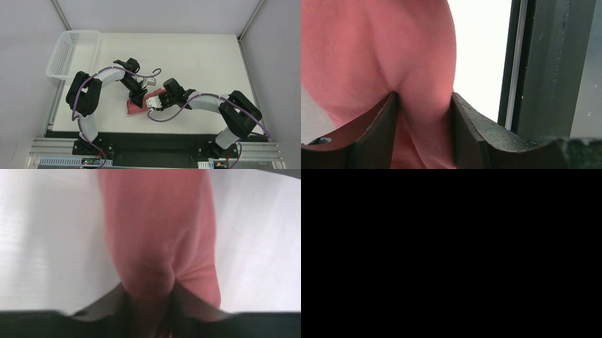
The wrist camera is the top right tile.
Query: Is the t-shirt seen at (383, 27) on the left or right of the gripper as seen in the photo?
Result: Left.
